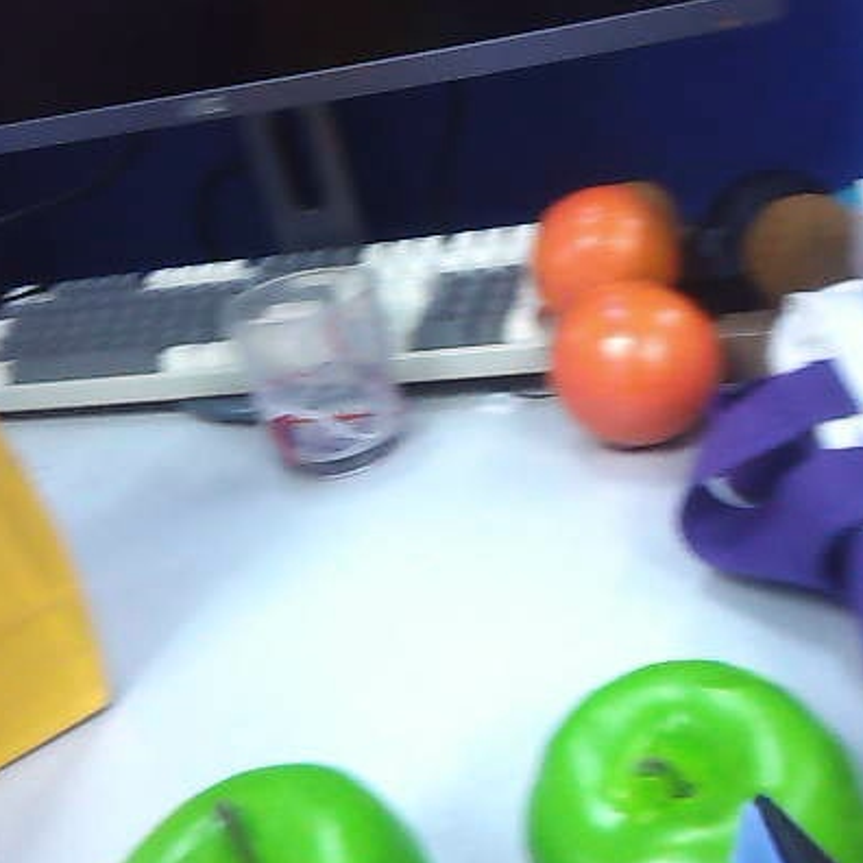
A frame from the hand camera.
<question>The purple strap closer than 100 millimetres to the fingertips?
a: No
b: Yes</question>
<answer>a</answer>
